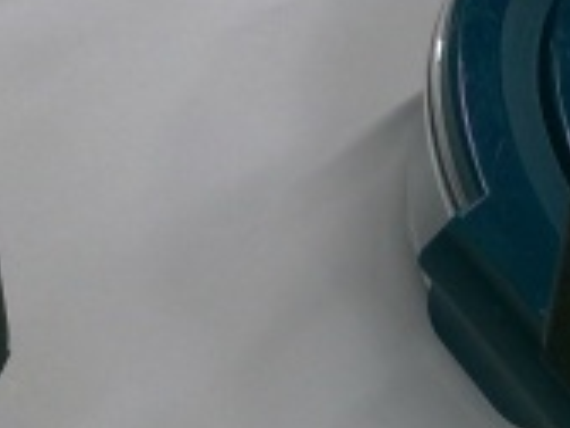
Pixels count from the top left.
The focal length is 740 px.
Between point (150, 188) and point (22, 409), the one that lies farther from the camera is point (150, 188).
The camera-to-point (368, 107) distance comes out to 22.4cm.
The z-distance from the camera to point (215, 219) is 19.8cm.
